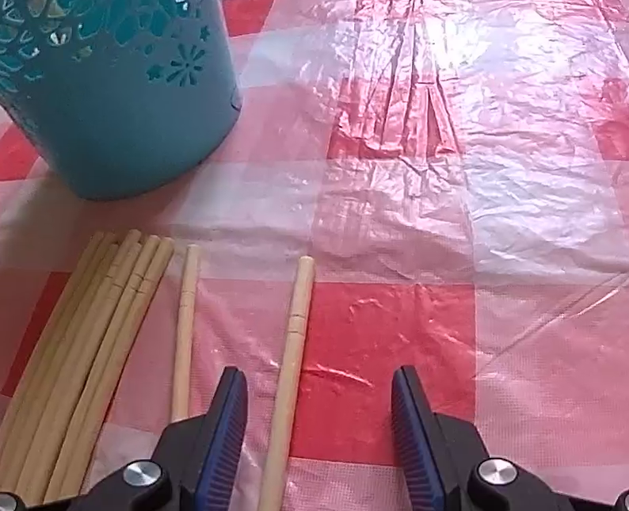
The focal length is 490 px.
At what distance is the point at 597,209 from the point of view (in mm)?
150

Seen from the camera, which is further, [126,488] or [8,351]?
[8,351]

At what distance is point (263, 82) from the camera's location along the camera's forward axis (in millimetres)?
232

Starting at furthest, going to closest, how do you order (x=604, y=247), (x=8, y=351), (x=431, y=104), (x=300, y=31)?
(x=300, y=31), (x=431, y=104), (x=8, y=351), (x=604, y=247)

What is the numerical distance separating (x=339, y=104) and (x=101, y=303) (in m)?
0.130

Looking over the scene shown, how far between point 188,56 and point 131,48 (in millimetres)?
26

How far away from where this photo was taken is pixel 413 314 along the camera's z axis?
143 millimetres

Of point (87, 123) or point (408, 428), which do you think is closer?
point (408, 428)

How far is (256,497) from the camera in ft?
0.389

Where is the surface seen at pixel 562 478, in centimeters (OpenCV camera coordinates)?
(6.4, 5.7, 10.4)

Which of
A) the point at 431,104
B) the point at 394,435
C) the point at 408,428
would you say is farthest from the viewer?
the point at 431,104

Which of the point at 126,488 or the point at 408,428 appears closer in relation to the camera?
the point at 126,488

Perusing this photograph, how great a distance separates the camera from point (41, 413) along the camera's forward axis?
14.3cm

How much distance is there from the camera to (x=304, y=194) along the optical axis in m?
0.181

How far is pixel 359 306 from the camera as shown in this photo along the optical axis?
148mm

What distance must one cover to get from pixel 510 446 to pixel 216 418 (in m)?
0.075

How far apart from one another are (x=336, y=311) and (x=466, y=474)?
0.253 feet

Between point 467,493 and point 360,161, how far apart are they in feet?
0.447

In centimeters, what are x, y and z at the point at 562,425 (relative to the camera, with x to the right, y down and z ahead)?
(6.6, 4.5, 11.2)

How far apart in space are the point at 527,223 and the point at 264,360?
9.7 centimetres

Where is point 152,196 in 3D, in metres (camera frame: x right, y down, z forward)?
(-0.069, -0.025, 0.199)

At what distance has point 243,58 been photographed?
252 millimetres

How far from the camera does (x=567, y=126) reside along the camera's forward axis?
0.175 meters
